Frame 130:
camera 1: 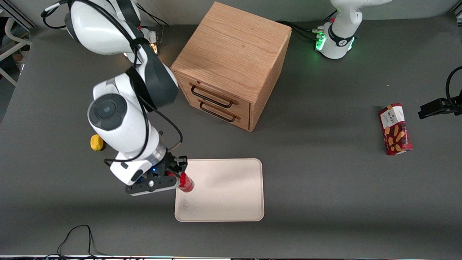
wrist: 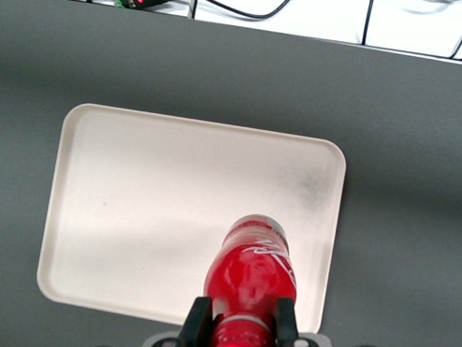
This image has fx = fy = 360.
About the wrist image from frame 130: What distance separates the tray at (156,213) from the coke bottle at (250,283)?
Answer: Around 35.4 centimetres
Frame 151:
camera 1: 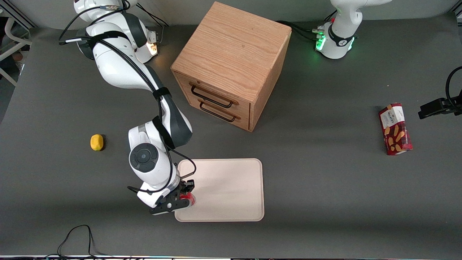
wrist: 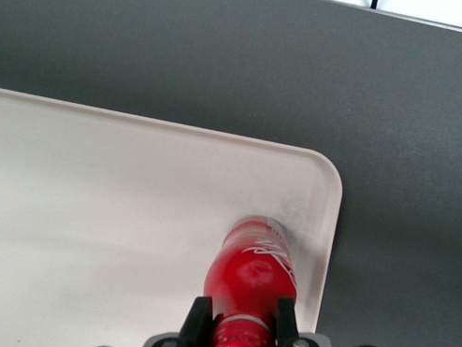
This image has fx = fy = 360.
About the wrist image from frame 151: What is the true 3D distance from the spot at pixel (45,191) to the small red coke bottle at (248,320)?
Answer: Around 25.5 centimetres
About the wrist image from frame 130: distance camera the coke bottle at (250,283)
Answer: Around 15.4 centimetres
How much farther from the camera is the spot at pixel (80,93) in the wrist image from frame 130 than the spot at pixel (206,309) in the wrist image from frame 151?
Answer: 37.8 centimetres
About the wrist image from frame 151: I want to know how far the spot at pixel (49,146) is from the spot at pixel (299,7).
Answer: Around 24.7 centimetres
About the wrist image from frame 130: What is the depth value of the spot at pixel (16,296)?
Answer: Around 50.5 centimetres
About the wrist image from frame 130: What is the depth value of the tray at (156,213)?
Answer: Around 49.0 centimetres
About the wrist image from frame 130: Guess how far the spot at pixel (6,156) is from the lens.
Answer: Around 52.1 centimetres
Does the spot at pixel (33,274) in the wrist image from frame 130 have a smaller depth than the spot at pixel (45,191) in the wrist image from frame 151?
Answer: No
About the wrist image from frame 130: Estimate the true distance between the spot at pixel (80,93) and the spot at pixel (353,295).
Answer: Around 45.7 centimetres
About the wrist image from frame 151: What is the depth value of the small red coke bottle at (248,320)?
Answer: Around 12.7 centimetres
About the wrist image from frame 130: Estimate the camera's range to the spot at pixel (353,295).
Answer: Around 45.0 centimetres
